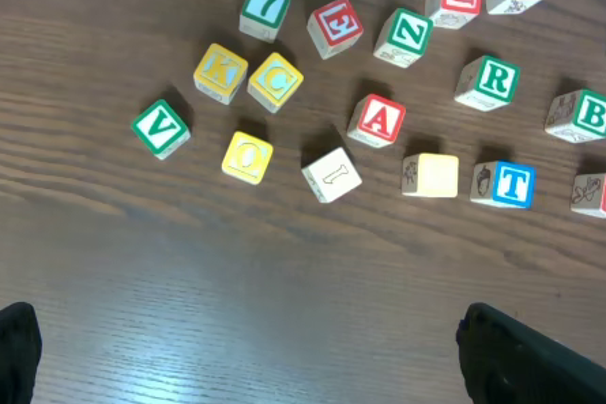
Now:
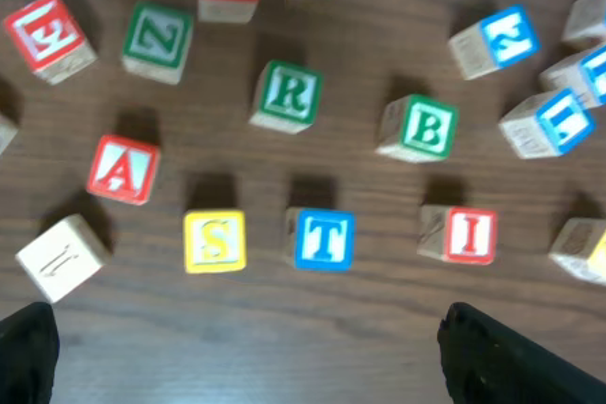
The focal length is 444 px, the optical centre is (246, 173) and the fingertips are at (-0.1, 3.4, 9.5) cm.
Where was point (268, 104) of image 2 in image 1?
[481, 85]
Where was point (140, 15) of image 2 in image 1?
[400, 16]
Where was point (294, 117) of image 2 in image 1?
[498, 96]
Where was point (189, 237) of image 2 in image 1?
[420, 170]
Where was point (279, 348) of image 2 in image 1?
[462, 266]
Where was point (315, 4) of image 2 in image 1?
[507, 20]
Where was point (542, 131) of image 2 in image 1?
out of view
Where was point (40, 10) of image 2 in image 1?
[336, 7]
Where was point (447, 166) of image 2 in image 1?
[598, 149]
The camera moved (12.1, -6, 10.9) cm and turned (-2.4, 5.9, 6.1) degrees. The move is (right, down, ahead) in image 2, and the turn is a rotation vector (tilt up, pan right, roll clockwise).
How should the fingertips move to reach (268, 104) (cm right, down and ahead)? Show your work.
Same point in image 1: (481, 85)
Lens distortion: small
Without the rotation = (481, 85) rotated by (2.4, -5.9, -6.1) degrees = (416, 49)
Shift in x = 416 - 268 = 148 px
Pixels from centre = 416 - 246 = 170 px
Depth = (focal length · move right - pixels from centre · move ahead) / shift = (444 · 12.1 - 170 · 10.9) / 148 = (5372.4 - 1853) / 148 = 3519.4 / 148 = 23.8 cm
Right of the camera = (x - centre x) · depth / focal length = (268 - 246) · 23.8 / 444 = 1.2 cm
Down from the camera = (y - centre y) · depth / focal length = (104 - 173) · 23.8 / 444 = -3.7 cm
Offset = (right, down, depth) - fingertips = (1.2, -3.7, 23.8) - (-0.1, 3.4, 9.5) = (1.3, -7.1, 14.3) cm
Between the fingers? no
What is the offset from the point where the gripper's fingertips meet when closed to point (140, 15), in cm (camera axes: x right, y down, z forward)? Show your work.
Same point in image 1: (400, 16)
Lens distortion: small
Without the rotation = (400, 16) rotated by (2.4, -5.9, -6.1) degrees = (334, -14)
Shift in x = 334 - 140 = 194 px
Pixels from centre = 334 - 246 = 88 px
Depth = (focal length · move right - pixels from centre · move ahead) / shift = (444 · 12.1 - 88 · 10.9) / 194 = (5372.4 - 959.2) / 194 = 4413.2 / 194 = 22.7 cm
Right of the camera = (x - centre x) · depth / focal length = (140 - 246) · 22.7 / 444 = -5.4 cm
Down from the camera = (y - centre y) · depth / focal length = (15 - 173) · 22.7 / 444 = -8.1 cm
Offset = (right, down, depth) - fingertips = (-5.4, -8.1, 22.7) - (-0.1, 3.4, 9.5) = (-5.3, -11.5, 13.2) cm
Between the fingers? no
